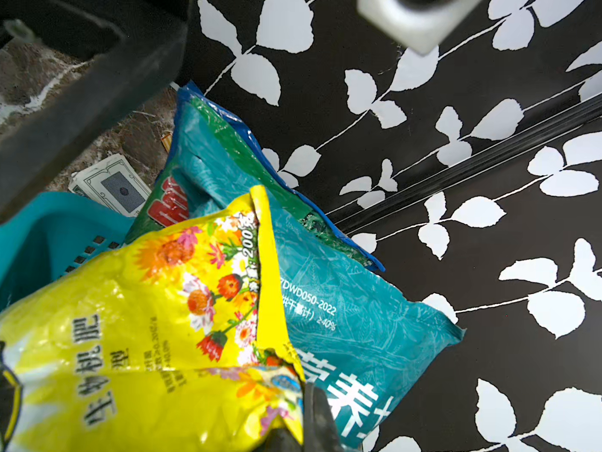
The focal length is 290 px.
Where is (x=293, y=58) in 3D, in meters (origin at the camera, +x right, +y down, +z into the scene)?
(-0.013, -0.281, 0.525)

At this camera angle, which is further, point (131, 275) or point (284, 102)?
point (284, 102)

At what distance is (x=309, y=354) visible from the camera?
0.145 m

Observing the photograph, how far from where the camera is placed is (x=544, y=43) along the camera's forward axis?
0.524 metres

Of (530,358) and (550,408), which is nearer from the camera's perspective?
(550,408)

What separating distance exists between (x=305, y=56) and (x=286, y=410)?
55.5 cm

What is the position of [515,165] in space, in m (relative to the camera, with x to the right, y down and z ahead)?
(0.495, -0.130, 0.668)

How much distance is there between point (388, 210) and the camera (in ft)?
2.662

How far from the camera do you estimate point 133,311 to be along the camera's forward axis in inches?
3.00

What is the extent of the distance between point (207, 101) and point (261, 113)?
0.450 meters

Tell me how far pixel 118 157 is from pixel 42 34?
0.311 m

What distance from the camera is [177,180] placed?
0.166m

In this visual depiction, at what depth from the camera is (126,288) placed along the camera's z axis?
7.8 centimetres

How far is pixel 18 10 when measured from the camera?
6.9 cm

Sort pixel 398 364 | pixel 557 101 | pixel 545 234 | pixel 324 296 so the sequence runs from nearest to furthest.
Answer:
1. pixel 324 296
2. pixel 398 364
3. pixel 545 234
4. pixel 557 101

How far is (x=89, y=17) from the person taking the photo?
7.3 centimetres

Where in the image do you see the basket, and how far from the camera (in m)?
(26, 246), 0.175 m

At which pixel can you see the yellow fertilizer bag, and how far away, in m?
[106,353], 0.070 m

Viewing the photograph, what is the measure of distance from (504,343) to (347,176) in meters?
0.465
